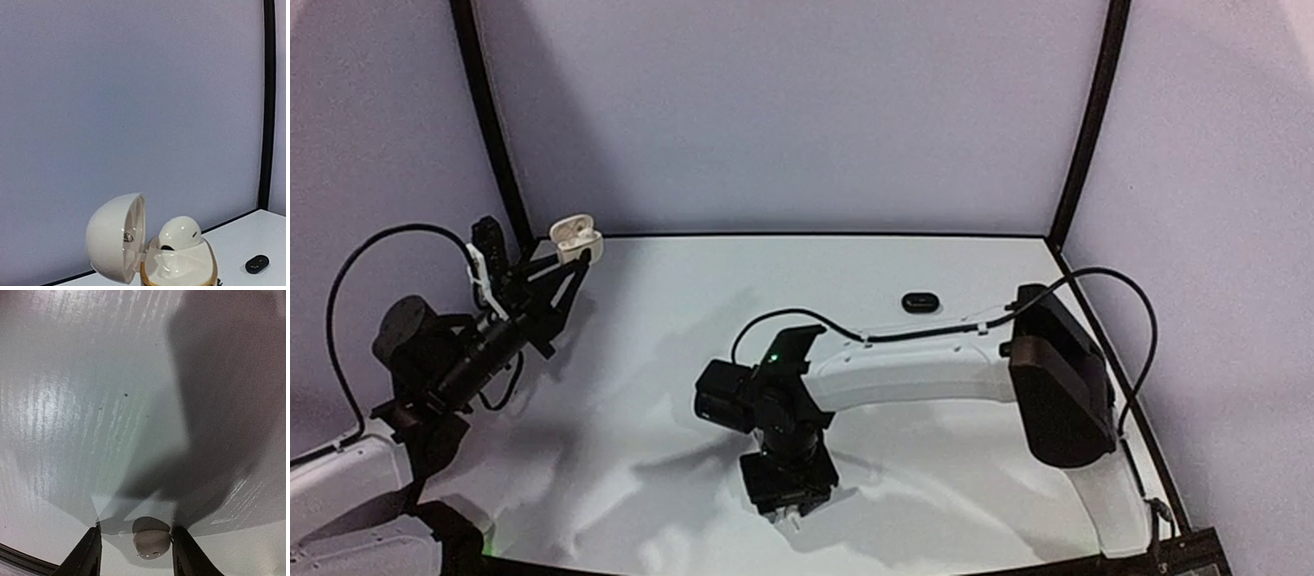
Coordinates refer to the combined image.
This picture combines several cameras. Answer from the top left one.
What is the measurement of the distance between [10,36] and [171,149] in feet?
1.516

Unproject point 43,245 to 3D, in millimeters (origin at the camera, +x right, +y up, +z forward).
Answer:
(-218, -219, 578)

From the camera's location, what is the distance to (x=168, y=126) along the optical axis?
720mm

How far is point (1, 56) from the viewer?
48.4 centimetres

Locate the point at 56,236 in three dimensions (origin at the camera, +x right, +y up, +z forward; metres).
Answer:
(-0.190, -0.201, 0.593)

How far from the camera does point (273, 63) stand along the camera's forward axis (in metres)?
0.899

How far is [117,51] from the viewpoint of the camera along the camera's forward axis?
0.610 m

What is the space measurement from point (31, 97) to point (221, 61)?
528mm

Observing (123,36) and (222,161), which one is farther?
(222,161)

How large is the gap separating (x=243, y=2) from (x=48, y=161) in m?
0.736

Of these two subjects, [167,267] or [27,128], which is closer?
[167,267]

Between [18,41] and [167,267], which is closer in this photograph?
[167,267]

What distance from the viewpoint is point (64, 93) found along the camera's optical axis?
0.563 meters

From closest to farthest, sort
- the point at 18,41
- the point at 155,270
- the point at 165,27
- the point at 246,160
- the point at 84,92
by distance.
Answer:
1. the point at 155,270
2. the point at 18,41
3. the point at 84,92
4. the point at 165,27
5. the point at 246,160

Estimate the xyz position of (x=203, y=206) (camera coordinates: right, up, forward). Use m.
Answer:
(0.178, -0.187, 0.834)

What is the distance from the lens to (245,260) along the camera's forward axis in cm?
63.0

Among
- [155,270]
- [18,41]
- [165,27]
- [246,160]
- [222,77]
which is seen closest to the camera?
[155,270]

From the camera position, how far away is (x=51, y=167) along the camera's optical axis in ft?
1.872

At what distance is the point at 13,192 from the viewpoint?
0.532 m

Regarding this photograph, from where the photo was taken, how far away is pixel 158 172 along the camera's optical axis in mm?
724

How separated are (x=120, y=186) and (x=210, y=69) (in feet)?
1.315

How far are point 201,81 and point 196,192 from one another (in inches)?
12.22

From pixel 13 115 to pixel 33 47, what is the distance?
133 mm
